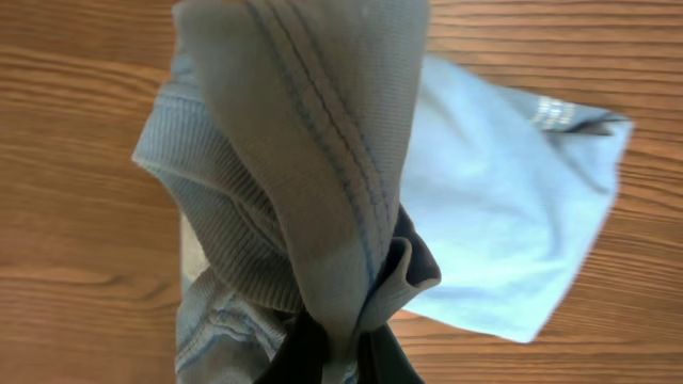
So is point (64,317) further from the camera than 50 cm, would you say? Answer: No
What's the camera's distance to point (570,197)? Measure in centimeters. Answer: Depth: 23.9 cm.
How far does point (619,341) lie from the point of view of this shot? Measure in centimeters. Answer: It's about 29.1 cm away.
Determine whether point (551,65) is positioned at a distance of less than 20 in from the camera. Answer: Yes
